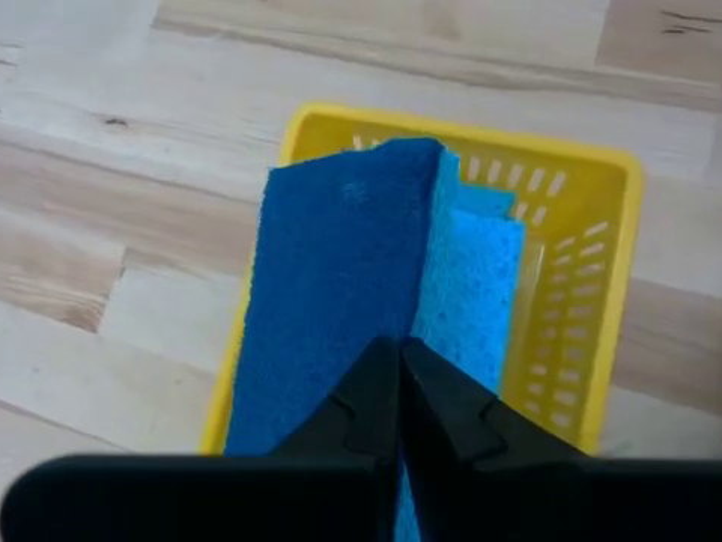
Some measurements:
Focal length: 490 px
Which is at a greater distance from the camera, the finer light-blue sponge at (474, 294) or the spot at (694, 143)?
The spot at (694, 143)

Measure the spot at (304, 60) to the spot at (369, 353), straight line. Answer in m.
0.19 m

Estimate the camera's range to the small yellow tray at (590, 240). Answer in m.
0.17 m

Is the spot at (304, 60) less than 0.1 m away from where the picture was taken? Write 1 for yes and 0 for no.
0

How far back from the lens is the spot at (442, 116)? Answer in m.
0.23 m

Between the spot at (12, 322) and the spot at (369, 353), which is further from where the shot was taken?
The spot at (12, 322)

